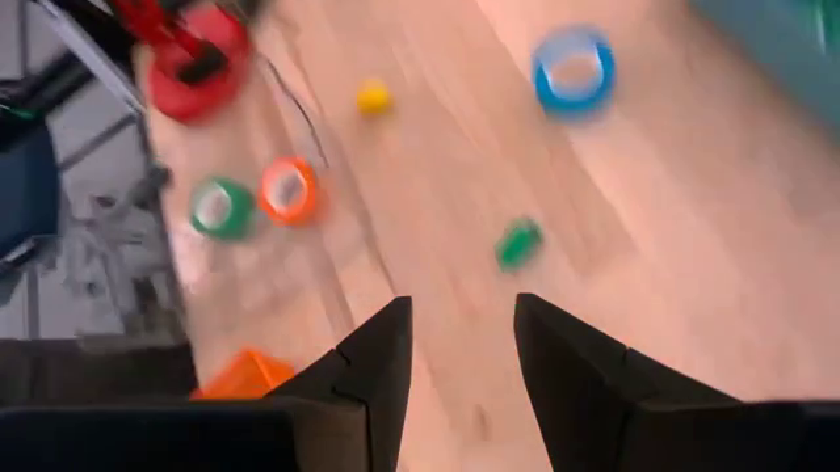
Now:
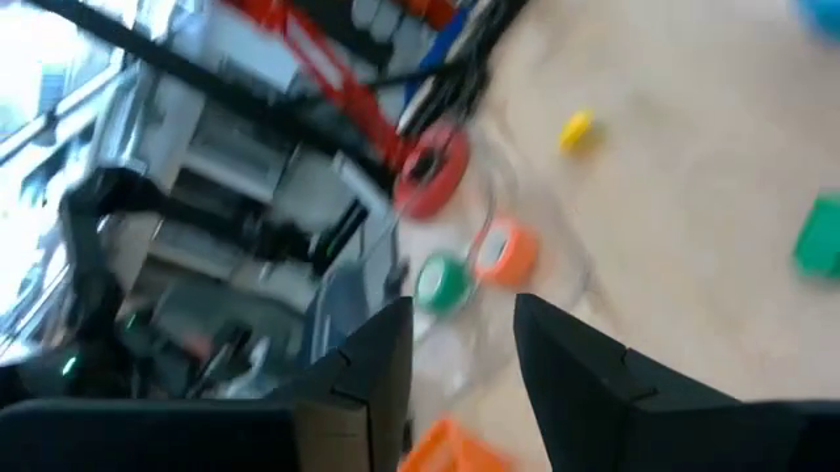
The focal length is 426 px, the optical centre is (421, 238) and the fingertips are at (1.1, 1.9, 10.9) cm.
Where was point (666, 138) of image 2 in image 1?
[440, 136]
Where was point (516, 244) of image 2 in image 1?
[309, 192]
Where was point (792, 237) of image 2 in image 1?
[495, 242]
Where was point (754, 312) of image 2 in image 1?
[470, 283]
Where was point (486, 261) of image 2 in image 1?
[277, 200]
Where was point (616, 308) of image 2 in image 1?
[389, 266]
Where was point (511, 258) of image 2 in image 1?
[304, 207]
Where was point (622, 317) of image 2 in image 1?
[393, 274]
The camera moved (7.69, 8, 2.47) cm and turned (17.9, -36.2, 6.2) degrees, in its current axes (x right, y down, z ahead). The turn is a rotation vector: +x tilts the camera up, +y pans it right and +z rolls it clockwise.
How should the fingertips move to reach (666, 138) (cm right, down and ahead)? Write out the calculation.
Same point in image 1: (440, 136)
Lens distortion: small
With the camera's turn undone = (440, 136) rotated by (-17.9, 36.2, -6.2) degrees = (751, 248)
Parallax in y = 248 - 138 = 110 px
Pixels from centre = 248 - 238 = 10 px
Depth = (focal length * move down - pixels from centre * move ahead) / parallax = (426 * 8 - 10 * 2.47) / 110 = (3408 - 24.7) / 110 = 3383.3 / 110 = 30.8 cm
Right of the camera = (x - centre x) * depth / focal length = (666 - 421) * 30.8 / 426 = 17.7 cm
Down from the camera = (y - centre y) * depth / focal length = (138 - 238) * 30.8 / 426 = -7.2 cm
From the fingertips = (right, down, depth) - fingertips = (17.7, -7.2, 30.8) - (1.1, 1.9, 10.9) = (16.6, -9.1, 19.9) cm
If I closed now, would that point be between the fingertips? no
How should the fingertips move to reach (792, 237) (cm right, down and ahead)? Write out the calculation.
Same point in image 1: (495, 242)
Lens distortion: small
With the camera's turn undone = (495, 242) rotated by (-17.9, 36.2, -6.2) degrees = (895, 386)
Parallax in y = 386 - 237 = 149 px
Pixels from centre = 386 - 238 = 148 px
Depth = (focal length * move down - pixels from centre * move ahead) / parallax = (426 * 8 - 148 * 2.47) / 149 = (3408 - 365.56) / 149 = 3042.44 / 149 = 20.4 cm
Right of the camera: about 18.0 cm
Down from the camera: about 0.0 cm
From the fingertips = (right, down, depth) - fingertips = (18.0, 0.0, 20.4) - (1.1, 1.9, 10.9) = (16.9, -1.9, 9.5) cm
If I closed now, would that point be between the fingertips? no
